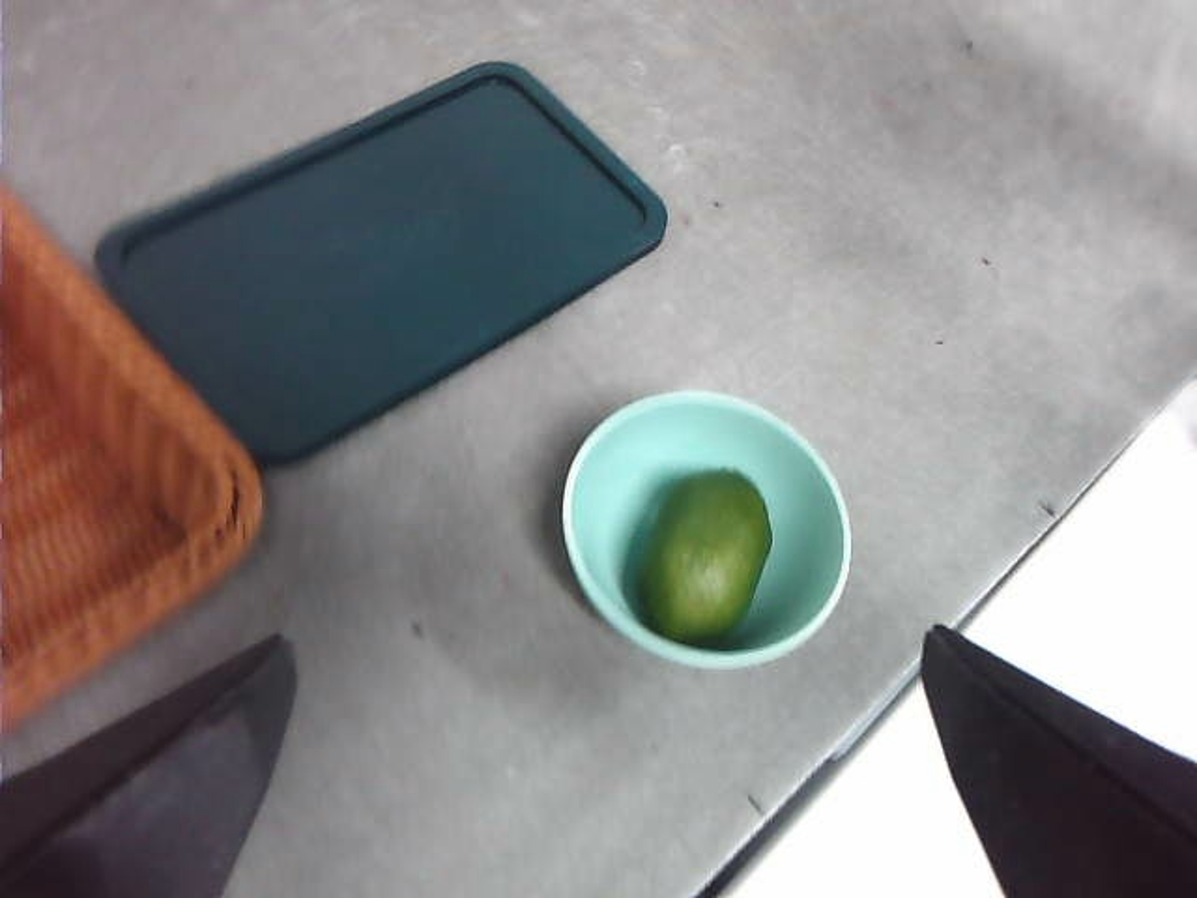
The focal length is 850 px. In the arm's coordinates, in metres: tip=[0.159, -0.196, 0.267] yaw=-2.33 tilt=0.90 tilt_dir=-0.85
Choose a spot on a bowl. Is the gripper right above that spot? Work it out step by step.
Bowl: at (610, 476)
Where the gripper would land: (543, 848)
Error right in the picture ≈ 0.023 m
Error up in the picture ≈ 0.150 m
Picture right, in the arm's axes = (cos(yaw), sin(yaw)) = (cos(-2.33), sin(-2.33)) = (-0.688, -0.725)
Picture up, in the arm's axes = (-sin(yaw), cos(yaw)) = (0.725, -0.688)
Move = error right * picture right + error up * picture up = 0.023 * (-0.688, -0.725) + 0.150 * (0.725, -0.688) = (0.093, -0.120) m
New position = tip + move = (0.159, -0.196) + (0.093, -0.120) = (0.252, -0.316) m
Length of the move = sqrt(0.093^2 + (-0.120)^2) = 0.152 m
Lined up (within 0.02 m)? 0.152 >= 0.02, so no
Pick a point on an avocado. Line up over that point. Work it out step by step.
Avocado: at (704, 554)
Where the gripper would land: (543, 848)
Error right in the picture ≈ 0.060 m
Error up in the picture ≈ 0.105 m
Picture right, in the arm's axes = (cos(yaw), sin(yaw)) = (cos(-2.33), sin(-2.33)) = (-0.688, -0.725)
Picture up, in the arm's axes = (-sin(yaw), cos(yaw)) = (0.725, -0.688)
Move = error right * picture right + error up * picture up = 0.060 * (-0.688, -0.725) + 0.105 * (0.725, -0.688) = (0.035, -0.116) m
New position = tip + move = (0.159, -0.196) + (0.035, -0.116) = (0.194, -0.312) m
Length of the move = sqrt(0.035^2 + (-0.116)^2) = 0.121 m
Already lined up (within 0.02 m)? 0.121 >= 0.02, so no
